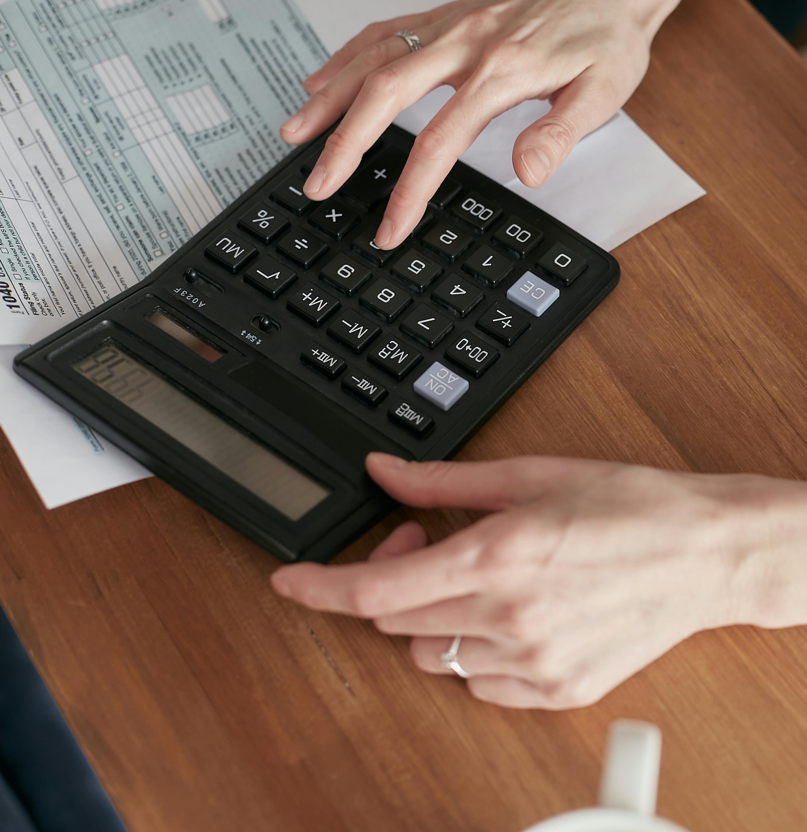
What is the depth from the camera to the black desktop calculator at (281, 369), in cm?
48.8
